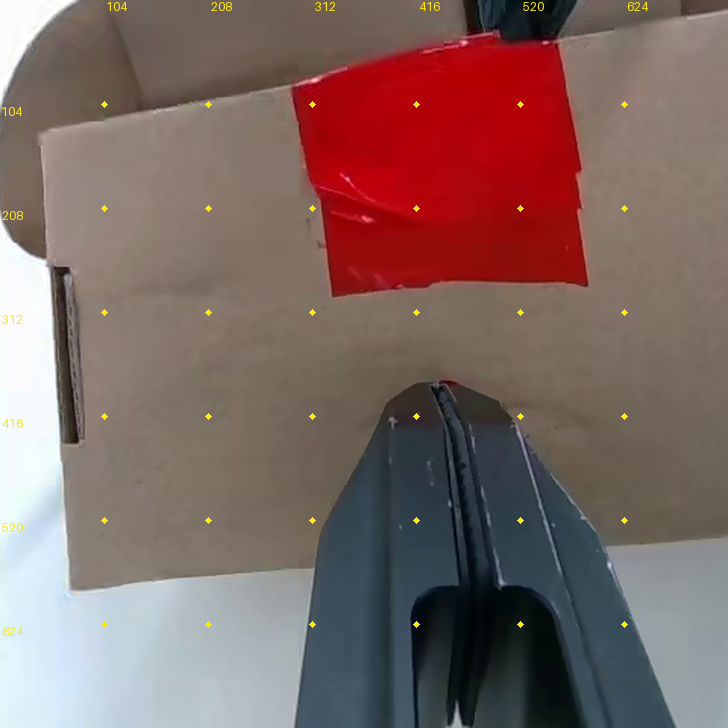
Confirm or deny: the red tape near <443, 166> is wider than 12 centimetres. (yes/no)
No
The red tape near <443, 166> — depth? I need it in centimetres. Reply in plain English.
Its depth is about 10.5 centimetres.
